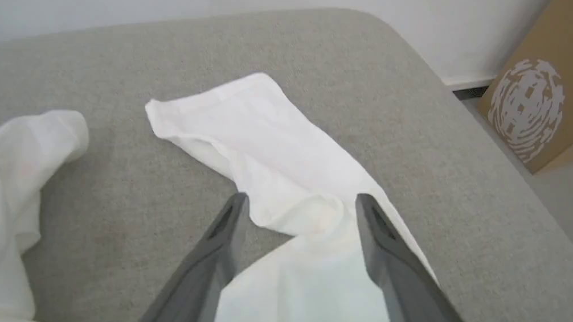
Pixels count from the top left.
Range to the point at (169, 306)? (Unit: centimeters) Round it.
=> 7
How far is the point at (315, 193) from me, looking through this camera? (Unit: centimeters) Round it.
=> 16
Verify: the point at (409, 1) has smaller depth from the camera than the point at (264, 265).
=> Nope
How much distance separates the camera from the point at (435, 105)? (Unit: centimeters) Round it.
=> 26
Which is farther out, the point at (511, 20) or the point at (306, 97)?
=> point at (511, 20)
